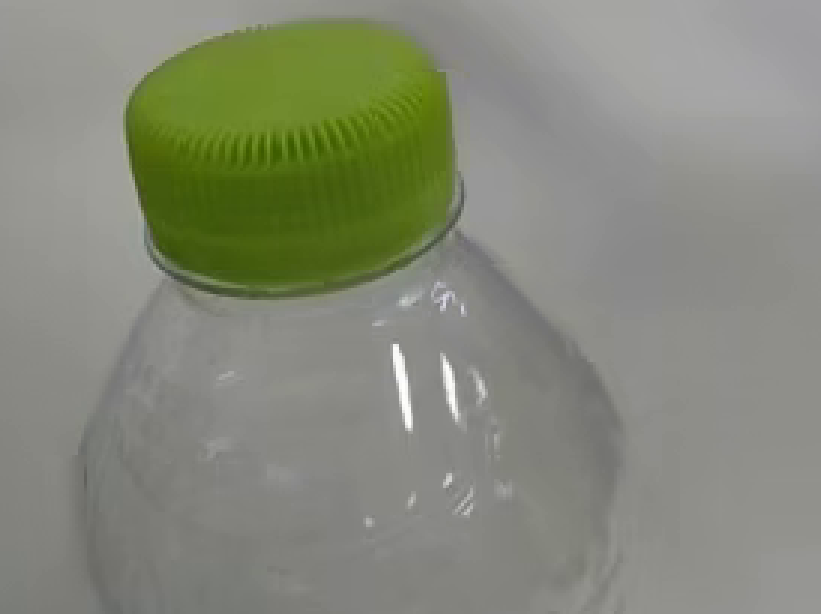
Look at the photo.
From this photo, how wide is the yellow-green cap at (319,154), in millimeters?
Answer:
29 mm
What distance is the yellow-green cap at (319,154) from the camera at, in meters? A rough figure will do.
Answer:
0.10 m
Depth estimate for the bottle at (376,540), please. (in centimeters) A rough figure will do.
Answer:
11 cm
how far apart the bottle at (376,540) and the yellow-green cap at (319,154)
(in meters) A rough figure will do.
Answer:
0.04 m
